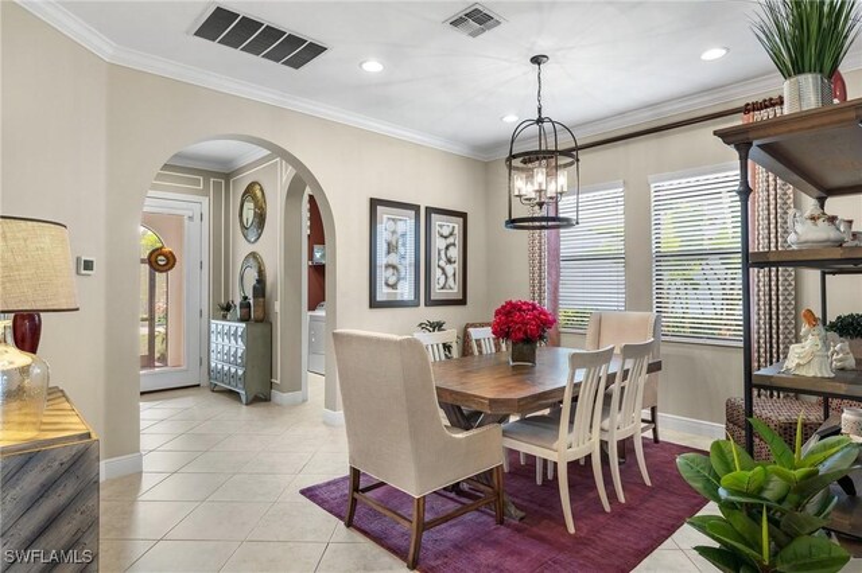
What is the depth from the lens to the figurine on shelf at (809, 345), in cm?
134.5
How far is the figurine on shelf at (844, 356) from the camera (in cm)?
150.1
